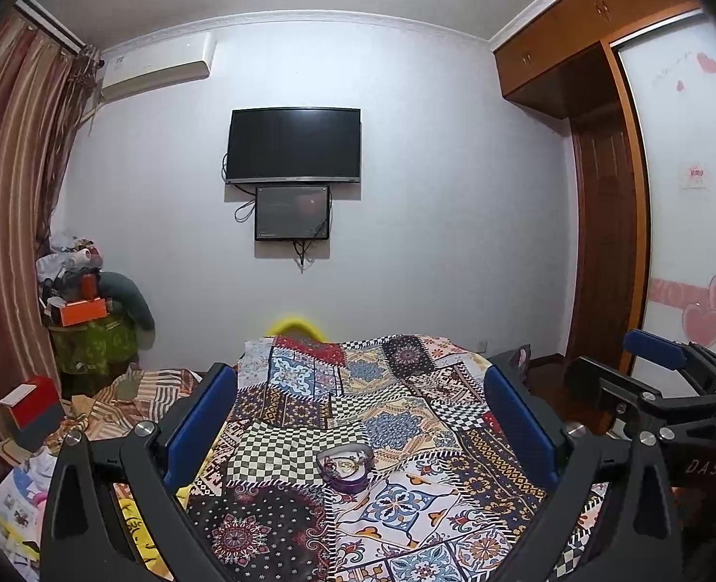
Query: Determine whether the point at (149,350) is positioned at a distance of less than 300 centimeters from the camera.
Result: yes
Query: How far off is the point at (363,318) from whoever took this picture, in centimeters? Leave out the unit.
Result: 171.7
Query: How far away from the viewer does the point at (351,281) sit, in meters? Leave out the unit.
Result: 1.670
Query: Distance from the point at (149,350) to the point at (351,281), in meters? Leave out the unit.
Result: 1.361
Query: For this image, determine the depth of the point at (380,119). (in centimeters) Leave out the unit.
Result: 153.0
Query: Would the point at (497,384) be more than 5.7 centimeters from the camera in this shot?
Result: yes
